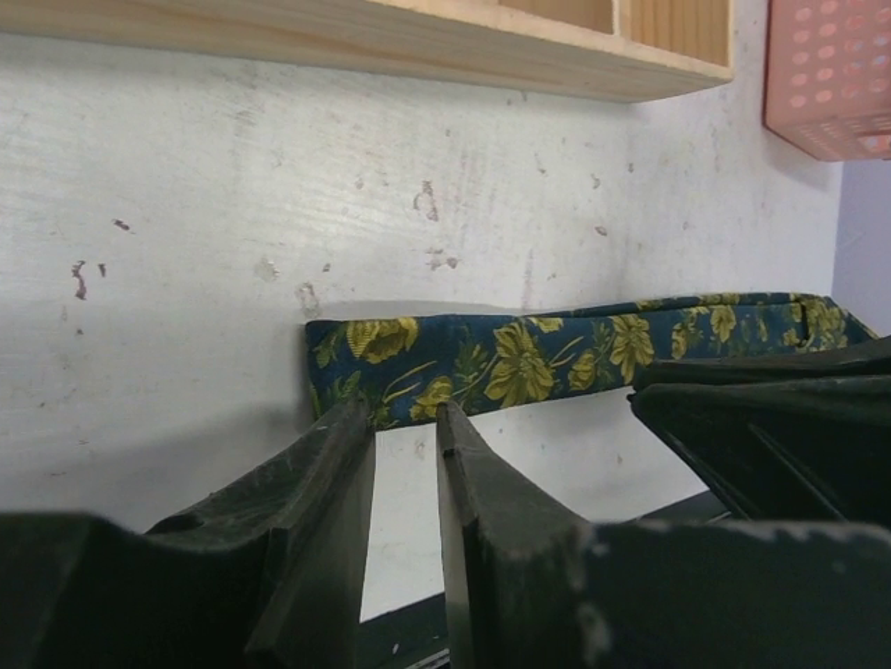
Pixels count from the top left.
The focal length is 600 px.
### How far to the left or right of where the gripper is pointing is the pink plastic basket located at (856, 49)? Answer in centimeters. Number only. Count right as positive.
29.8

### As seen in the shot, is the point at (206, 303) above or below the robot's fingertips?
above

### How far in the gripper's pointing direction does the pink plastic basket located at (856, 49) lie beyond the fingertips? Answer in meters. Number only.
0.332

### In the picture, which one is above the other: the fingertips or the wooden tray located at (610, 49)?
the wooden tray located at (610, 49)

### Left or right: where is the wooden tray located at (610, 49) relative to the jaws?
right

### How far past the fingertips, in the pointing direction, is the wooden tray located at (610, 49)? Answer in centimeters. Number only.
11.8

